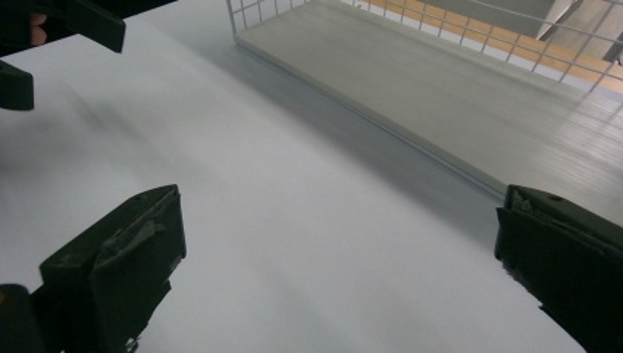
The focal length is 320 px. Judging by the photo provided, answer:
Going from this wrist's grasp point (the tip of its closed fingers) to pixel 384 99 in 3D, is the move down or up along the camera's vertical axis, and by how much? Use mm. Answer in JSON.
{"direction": "up", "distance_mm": 77}

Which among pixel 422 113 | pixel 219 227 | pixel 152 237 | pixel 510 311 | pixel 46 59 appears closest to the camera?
pixel 152 237

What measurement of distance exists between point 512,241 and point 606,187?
0.689 ft

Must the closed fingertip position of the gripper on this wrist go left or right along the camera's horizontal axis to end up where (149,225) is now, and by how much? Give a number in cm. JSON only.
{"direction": "left", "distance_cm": 4.5}

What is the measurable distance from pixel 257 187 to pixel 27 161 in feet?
0.665

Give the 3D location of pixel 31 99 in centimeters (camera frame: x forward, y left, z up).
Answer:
(15.8, 13.9, 3.8)

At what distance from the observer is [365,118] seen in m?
0.295

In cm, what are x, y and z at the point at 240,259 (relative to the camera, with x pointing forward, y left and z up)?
(21.1, 4.7, -5.5)

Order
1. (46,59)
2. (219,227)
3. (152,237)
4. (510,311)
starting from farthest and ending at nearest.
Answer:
(46,59) > (219,227) > (510,311) > (152,237)

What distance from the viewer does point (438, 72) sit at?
31.6 cm

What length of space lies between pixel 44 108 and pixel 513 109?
0.442 meters

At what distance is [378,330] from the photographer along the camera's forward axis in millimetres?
182

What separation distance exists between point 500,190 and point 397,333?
0.419ft

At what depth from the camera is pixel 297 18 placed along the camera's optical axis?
0.399m

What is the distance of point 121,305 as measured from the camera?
0.198 feet

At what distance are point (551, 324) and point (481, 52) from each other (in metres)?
0.272

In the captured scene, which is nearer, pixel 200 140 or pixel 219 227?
pixel 219 227

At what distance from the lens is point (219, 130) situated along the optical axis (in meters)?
0.291

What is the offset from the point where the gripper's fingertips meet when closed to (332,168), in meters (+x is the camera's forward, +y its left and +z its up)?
(0.147, -0.009, 0.013)

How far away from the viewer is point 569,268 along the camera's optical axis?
6.7 centimetres

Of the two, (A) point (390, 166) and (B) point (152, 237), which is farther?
(A) point (390, 166)

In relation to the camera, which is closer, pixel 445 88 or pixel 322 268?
pixel 322 268

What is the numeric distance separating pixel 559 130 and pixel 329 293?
23.0cm

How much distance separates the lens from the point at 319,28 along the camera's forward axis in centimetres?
38.1

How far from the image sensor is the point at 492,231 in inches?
8.67

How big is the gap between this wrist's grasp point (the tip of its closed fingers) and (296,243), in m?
0.114

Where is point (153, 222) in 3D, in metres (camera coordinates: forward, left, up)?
(0.072, 0.036, -0.011)
